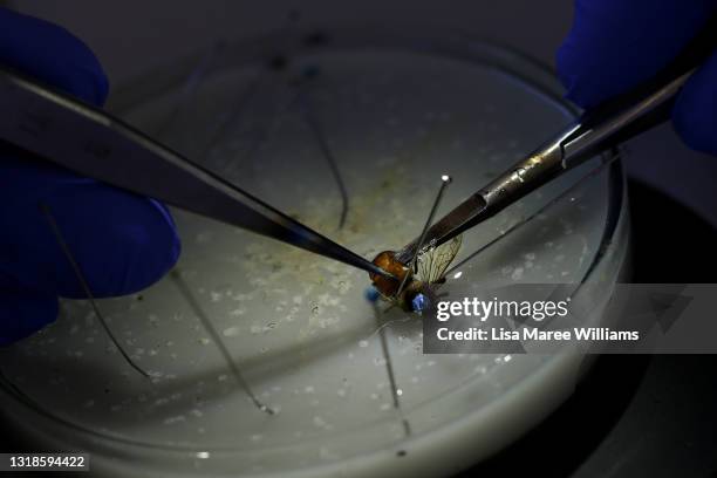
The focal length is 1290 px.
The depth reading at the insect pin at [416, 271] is 13.1 cm.
